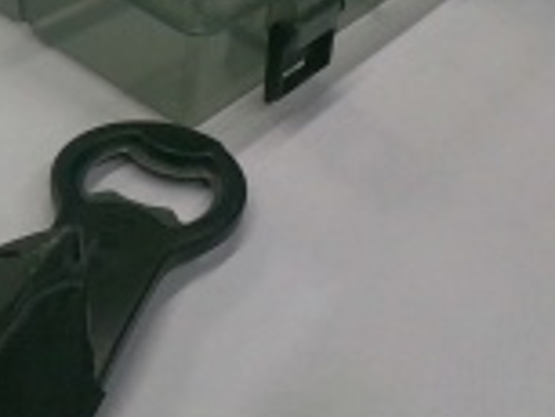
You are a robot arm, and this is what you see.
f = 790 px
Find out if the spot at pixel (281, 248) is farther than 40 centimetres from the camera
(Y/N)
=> N
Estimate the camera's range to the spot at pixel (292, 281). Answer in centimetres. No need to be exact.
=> 18
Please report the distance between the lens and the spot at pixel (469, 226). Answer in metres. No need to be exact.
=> 0.21
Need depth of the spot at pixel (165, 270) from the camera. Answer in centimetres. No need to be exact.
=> 17
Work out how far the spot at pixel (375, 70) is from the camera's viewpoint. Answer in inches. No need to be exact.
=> 10
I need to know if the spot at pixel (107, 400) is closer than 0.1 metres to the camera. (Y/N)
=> N
